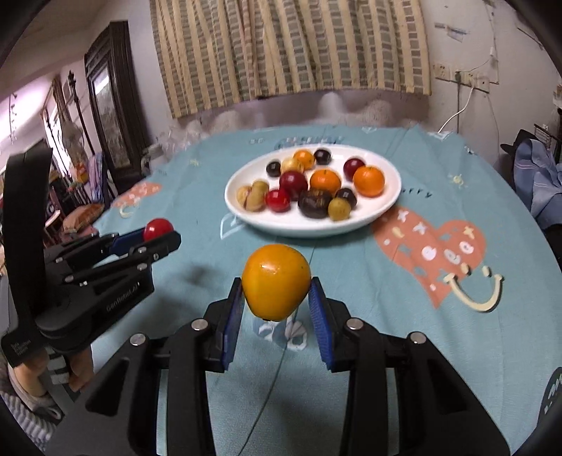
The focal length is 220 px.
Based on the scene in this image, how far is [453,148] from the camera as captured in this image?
1.162ft

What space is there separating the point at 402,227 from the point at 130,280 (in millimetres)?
264

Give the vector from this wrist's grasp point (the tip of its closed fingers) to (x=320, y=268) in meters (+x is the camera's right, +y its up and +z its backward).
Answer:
(0.041, -0.002, -0.080)

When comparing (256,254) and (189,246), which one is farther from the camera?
(189,246)

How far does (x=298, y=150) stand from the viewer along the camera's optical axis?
14.45 inches

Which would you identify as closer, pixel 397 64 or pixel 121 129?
pixel 397 64

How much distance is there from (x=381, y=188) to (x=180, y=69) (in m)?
1.285

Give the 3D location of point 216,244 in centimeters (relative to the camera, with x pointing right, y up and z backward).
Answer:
(-7.9, -1.9, -26.7)

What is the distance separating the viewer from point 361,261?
0.207 meters

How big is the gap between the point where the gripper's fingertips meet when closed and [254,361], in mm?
72

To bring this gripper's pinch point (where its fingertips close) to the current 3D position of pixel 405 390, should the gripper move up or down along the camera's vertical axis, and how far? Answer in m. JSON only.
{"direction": "down", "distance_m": 0.018}

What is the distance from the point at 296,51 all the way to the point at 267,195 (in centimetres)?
84.2

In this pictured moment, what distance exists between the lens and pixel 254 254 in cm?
11.5

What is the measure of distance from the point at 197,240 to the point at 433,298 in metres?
0.285

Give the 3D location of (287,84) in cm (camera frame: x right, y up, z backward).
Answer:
(3.8, 63.0, -78.3)

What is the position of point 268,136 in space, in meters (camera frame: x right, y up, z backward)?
(-0.030, 0.275, -0.597)

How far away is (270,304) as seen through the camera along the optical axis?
0.339 ft

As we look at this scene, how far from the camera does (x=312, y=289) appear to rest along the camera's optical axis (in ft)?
0.361

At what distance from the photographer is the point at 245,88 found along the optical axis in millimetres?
863

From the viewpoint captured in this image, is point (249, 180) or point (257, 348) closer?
point (257, 348)

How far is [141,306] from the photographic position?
0.202m

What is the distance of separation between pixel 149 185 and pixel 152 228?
0.403 meters

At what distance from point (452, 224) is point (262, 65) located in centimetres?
97.1

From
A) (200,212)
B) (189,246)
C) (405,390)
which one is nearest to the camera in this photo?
(405,390)

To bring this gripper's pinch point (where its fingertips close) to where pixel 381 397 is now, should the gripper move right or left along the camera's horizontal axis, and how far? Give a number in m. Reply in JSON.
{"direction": "right", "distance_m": 0.027}

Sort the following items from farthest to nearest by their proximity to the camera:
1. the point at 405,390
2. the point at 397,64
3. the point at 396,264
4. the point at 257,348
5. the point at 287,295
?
1. the point at 397,64
2. the point at 396,264
3. the point at 257,348
4. the point at 287,295
5. the point at 405,390

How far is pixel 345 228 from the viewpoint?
0.212m
